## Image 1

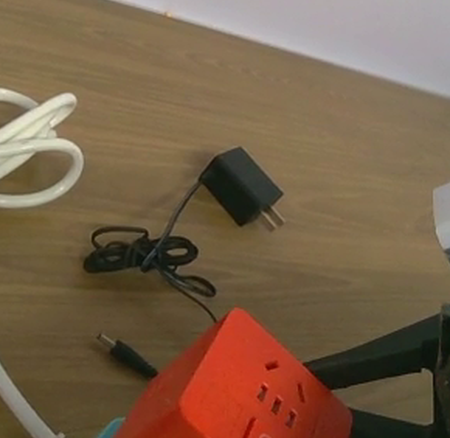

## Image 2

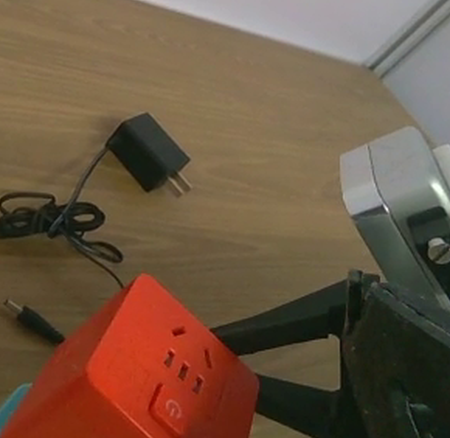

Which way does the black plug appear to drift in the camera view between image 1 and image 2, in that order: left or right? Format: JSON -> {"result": "left"}
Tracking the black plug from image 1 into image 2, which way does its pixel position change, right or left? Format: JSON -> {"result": "left"}
